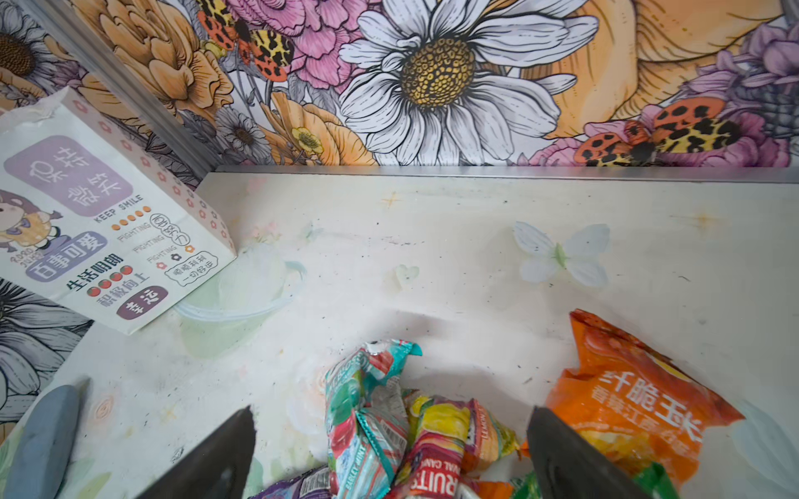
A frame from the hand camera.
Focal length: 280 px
**If this photo were rotated 90 degrees counterclockwise, would the fruit-coloured packet at (364, 414) be above or below the orange packet at (628, 401)?**
Below.

**If the fruit-coloured packet at (364, 414) were slid straight toward the orange packet at (628, 401), would it move right or left across the image?**
Right.

